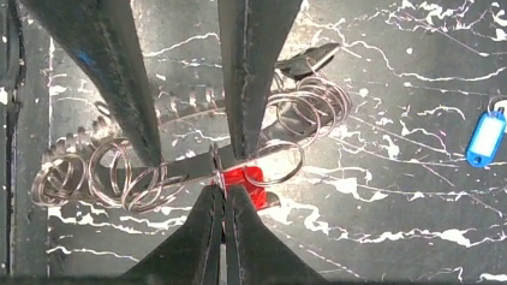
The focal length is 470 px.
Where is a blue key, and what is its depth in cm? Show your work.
Position in the image: (491, 125)
Endpoints: (474, 166), (498, 111)
Size in pixels = √((498 - 474)² + (166 - 111)²) = 60 px
Physical size ≈ 5.0 cm
Distance from the camera = focal length · physical size / size in pixels = 470 · 5.0 / 60 = 39.2 cm
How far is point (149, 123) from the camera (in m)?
0.118
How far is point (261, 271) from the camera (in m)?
0.081
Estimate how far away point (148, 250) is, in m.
0.416
